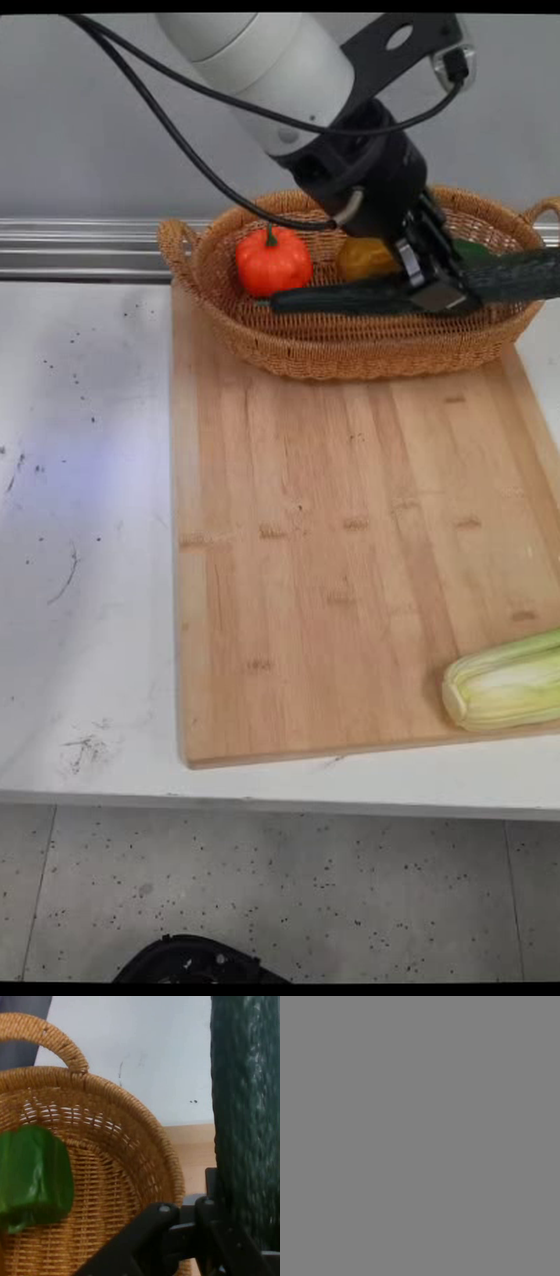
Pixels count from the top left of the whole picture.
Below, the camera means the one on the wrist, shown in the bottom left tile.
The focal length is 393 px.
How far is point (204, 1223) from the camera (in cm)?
12.0
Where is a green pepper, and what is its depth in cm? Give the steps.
Pixel: (23, 1181)
Edges: (24, 1125), (24, 1229)
Span in the image = 1229 - 1125 = 104 px
True span ≈ 8.3 cm
Distance from the camera = focal length × true span / span in the image = 393 × 8.3 / 104 = 31.4 cm
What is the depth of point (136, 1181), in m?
0.35
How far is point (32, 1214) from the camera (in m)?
0.31
